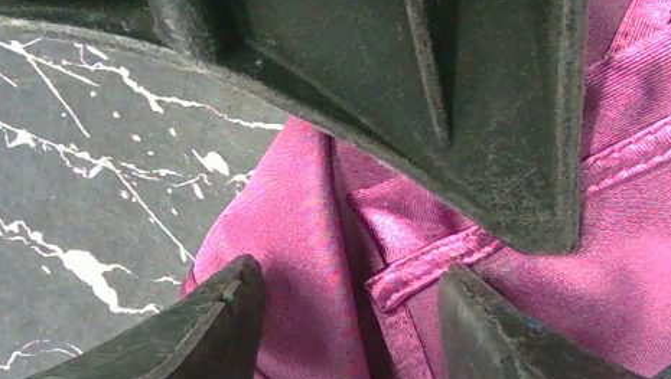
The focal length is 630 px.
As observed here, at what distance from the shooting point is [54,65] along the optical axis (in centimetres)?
20.8

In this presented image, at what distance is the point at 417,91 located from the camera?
108 millimetres

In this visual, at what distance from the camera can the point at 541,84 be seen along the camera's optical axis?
102 millimetres

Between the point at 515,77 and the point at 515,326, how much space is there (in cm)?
4.1

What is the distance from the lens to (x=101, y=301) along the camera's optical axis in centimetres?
21.5

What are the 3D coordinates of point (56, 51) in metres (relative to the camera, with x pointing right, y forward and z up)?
(-0.091, 0.207, 0.045)

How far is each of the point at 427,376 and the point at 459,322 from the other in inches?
1.37

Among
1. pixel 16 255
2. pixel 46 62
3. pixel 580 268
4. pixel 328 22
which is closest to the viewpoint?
pixel 328 22

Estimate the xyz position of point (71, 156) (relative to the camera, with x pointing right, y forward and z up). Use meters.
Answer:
(-0.088, 0.211, 0.011)

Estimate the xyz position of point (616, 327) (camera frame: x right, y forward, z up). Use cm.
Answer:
(5.9, 12.8, -2.9)

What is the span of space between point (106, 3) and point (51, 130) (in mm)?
126

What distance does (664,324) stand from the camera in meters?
0.12

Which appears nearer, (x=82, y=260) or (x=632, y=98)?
(x=632, y=98)

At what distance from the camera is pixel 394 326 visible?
14.4 cm

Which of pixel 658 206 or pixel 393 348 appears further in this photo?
pixel 393 348

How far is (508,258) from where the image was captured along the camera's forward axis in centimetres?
13.3

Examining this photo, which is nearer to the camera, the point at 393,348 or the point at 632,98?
the point at 632,98

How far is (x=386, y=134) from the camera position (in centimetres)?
11.6

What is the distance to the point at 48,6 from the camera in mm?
101

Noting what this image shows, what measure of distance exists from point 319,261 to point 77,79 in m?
0.11

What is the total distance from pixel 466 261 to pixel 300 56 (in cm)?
5.9

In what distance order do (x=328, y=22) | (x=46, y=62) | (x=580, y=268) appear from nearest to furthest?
(x=328, y=22) → (x=580, y=268) → (x=46, y=62)
